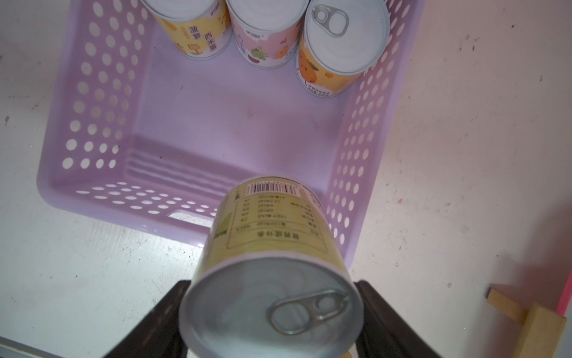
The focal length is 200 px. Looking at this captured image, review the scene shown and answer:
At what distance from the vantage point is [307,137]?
0.241 meters

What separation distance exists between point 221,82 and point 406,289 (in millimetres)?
336

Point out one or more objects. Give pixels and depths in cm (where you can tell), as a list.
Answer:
- orange-labelled can (337, 52): 17.9 cm
- basket (93, 102): 17.4 cm
- yellow-green can (272, 248)

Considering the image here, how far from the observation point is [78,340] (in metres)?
0.245

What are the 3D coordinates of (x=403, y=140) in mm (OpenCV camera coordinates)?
(157, -45, 249)

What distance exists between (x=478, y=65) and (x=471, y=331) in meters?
0.325

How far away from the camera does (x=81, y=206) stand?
0.506 ft

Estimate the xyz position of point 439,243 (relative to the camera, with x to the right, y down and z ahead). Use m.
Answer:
(0.212, 0.079, 0.261)

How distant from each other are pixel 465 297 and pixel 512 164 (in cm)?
17.4

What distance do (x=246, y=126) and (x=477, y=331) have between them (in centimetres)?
39.8

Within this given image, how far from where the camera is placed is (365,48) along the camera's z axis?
17.9cm

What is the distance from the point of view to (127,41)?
19.6 centimetres

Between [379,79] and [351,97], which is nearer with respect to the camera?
[379,79]

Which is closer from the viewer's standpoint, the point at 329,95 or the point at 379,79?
the point at 379,79

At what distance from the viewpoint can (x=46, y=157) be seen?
15.2 cm

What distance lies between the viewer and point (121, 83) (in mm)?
200

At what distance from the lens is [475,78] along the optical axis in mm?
249

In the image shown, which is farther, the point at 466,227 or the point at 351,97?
the point at 466,227
